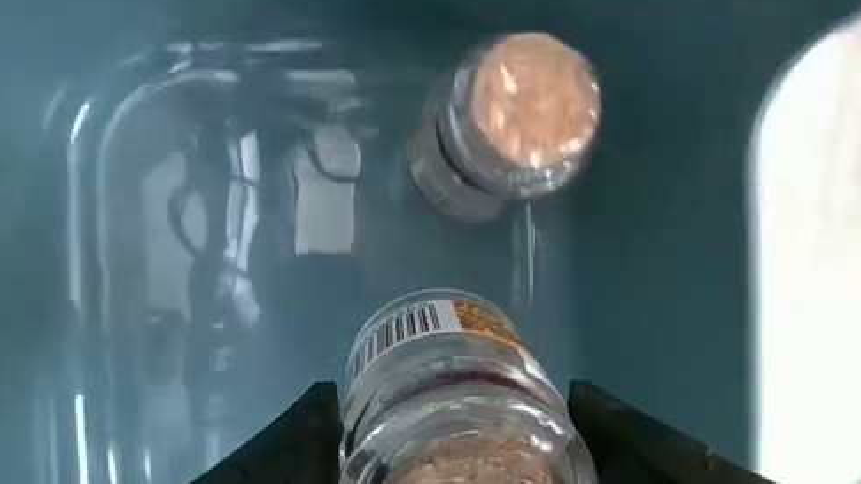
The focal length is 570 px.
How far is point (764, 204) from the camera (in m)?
0.208
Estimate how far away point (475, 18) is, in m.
0.187
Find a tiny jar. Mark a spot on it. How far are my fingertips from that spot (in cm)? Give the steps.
Where the fingertips would meet: at (458, 405), depth ≈ 10.9 cm
Tiny jar: at (502, 144), depth ≈ 12.6 cm
Forward = object depth - fingertip depth = 12.6 - 10.9 = 1.7 cm
Right of the fingertips ≈ 1.1 cm
Down from the fingertips ≈ -5.5 cm
Total distance = sqrt(forward^2 + right^2 + down^2) = sqrt(1.7^2 + 1.1^2 + (-5.5)^2) = 5.9 cm
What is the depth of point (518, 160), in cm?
12.7
